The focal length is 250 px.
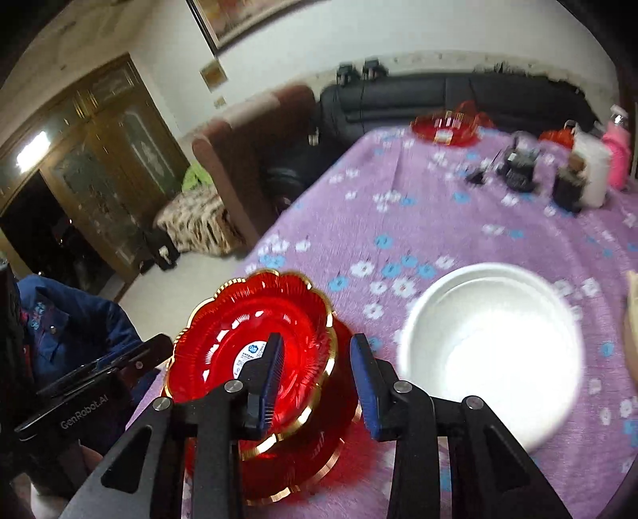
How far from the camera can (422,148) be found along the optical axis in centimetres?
44.4

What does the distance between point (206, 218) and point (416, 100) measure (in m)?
1.537

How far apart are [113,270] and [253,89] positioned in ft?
9.094

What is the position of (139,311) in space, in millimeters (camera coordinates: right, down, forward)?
(-1673, 343, 1883)

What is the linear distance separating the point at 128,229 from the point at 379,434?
320.5cm

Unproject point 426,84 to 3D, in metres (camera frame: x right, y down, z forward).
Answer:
(0.612, -1.053, 0.938)

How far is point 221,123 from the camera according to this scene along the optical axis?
1.029 m

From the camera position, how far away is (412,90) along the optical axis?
0.992 m

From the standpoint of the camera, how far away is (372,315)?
24.3 centimetres

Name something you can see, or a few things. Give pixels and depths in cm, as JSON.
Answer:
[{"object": "table", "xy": [419, 224], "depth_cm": 30.5}]

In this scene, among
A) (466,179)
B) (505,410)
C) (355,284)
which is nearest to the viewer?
(505,410)

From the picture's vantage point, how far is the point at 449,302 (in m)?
0.180

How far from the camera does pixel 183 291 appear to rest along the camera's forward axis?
1799 millimetres

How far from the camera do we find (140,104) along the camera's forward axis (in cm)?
189.6

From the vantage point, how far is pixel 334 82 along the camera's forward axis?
1361mm

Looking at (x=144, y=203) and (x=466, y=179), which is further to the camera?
(x=144, y=203)

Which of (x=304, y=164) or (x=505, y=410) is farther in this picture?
(x=304, y=164)

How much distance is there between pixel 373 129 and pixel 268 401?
153.2 cm
